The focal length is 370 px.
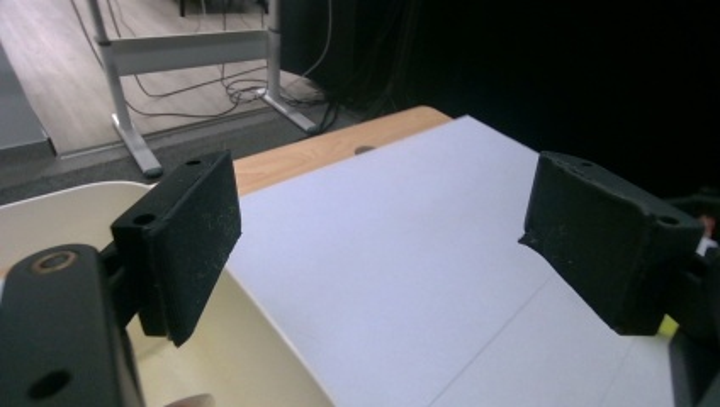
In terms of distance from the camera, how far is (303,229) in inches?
15.83

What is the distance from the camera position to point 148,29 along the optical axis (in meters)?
2.75

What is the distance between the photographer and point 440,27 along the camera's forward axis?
1.50m

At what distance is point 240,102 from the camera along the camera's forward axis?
6.795ft

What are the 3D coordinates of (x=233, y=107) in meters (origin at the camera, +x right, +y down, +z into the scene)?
(-0.684, -0.525, 2.016)

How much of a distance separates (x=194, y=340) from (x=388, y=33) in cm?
165.6

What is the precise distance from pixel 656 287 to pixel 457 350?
27.1cm

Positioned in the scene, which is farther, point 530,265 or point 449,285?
point 530,265

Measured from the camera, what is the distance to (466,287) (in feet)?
1.24

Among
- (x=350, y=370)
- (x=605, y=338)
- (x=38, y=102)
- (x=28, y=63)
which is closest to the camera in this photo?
(x=350, y=370)

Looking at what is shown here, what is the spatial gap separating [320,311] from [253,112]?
186.9 cm

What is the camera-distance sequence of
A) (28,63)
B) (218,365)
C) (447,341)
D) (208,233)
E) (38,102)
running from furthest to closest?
1. (28,63)
2. (38,102)
3. (447,341)
4. (218,365)
5. (208,233)

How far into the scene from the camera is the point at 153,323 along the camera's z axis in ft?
0.23

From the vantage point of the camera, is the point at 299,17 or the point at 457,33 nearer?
the point at 457,33

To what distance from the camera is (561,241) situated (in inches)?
3.55

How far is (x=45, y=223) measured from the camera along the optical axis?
8.02 inches

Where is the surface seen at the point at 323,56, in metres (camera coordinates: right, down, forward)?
(-0.184, -0.785, 1.966)

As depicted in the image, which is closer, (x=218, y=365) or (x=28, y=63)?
(x=218, y=365)

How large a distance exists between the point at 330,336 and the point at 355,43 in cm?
175.7

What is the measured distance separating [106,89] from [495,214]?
2.21 m

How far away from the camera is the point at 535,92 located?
4.034 ft

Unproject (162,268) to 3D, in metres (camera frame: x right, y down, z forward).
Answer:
(-0.035, 0.012, 0.065)

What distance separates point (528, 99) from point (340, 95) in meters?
1.08
